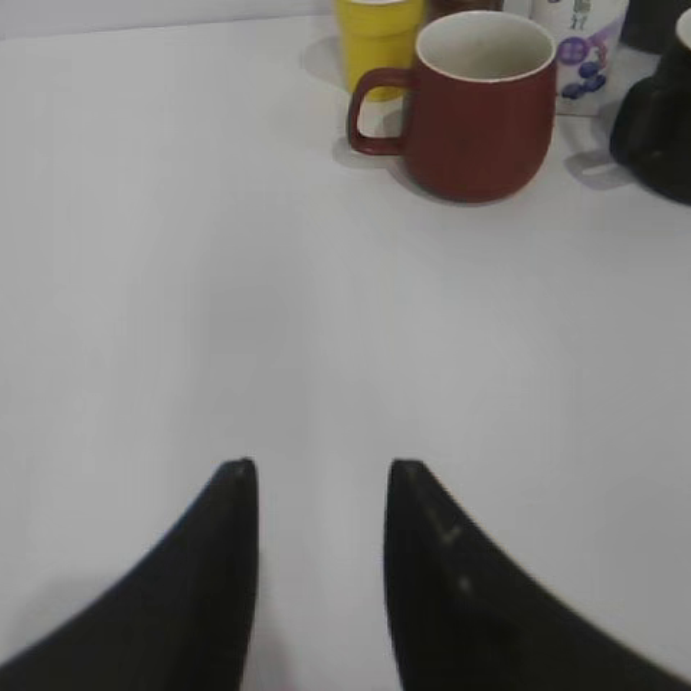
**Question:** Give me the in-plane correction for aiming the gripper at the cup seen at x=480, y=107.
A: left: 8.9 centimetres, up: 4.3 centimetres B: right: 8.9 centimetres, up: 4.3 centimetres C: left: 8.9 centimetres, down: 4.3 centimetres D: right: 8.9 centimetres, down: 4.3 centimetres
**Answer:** B

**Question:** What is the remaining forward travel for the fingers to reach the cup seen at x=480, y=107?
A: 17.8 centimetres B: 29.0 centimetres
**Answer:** B

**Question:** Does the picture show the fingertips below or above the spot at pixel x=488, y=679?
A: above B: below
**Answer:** A

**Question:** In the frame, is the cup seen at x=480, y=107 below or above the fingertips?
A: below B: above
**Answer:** B

